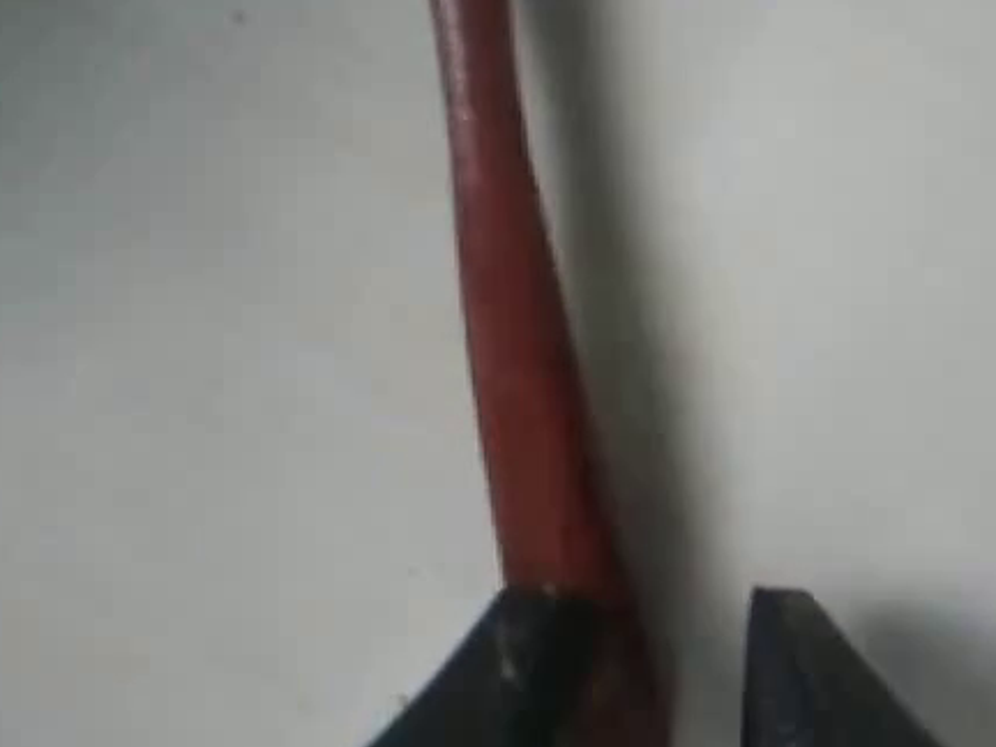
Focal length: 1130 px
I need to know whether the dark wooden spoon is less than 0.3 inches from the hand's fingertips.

no

